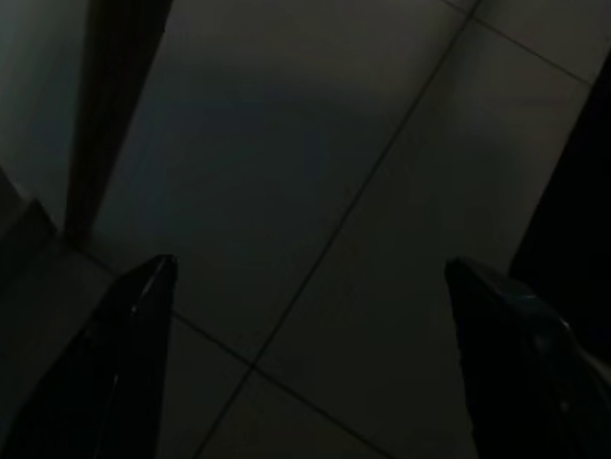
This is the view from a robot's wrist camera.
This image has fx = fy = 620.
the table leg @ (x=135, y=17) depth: 38.0 cm
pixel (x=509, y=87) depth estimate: 91.4 cm
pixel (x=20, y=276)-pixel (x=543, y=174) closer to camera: pixel (x=20, y=276)
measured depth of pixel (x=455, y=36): 93.0 cm
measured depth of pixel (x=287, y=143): 83.9 cm
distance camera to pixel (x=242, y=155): 82.3 cm
